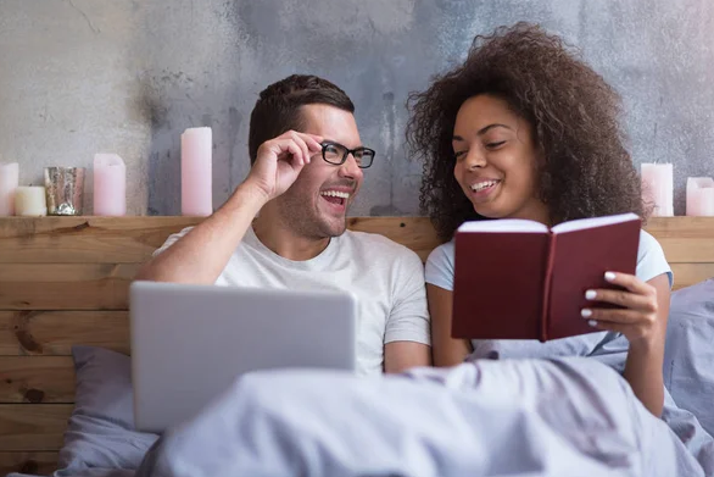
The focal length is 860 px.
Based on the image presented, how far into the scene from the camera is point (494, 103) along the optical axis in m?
2.06

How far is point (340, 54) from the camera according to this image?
94.3 inches

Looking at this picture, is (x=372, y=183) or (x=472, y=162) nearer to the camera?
(x=472, y=162)

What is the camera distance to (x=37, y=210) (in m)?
2.23

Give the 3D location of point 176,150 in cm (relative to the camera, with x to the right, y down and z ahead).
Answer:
(-50, -24, 237)

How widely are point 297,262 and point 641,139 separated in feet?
3.63

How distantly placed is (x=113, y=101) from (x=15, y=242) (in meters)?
0.46

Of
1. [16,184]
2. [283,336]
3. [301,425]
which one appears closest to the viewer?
[301,425]

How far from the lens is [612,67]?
2.46 metres

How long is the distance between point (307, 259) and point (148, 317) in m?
0.80

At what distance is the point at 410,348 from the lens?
6.46ft

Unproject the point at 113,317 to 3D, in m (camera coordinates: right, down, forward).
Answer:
(-0.62, 0.20, 2.20)

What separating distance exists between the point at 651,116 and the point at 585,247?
1.16m

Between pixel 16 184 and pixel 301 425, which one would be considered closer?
pixel 301 425

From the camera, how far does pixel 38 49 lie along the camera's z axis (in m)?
2.34

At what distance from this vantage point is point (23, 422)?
2.20 metres

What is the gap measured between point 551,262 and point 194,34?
1.34 m

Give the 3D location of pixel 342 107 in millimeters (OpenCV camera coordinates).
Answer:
(-35, -326, 2157)

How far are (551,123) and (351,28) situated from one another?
69 cm

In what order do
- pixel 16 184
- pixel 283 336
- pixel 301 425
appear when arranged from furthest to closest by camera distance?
pixel 16 184 → pixel 283 336 → pixel 301 425

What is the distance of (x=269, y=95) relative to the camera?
2180 mm

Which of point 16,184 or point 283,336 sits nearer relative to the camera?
point 283,336

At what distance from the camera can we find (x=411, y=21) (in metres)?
2.41
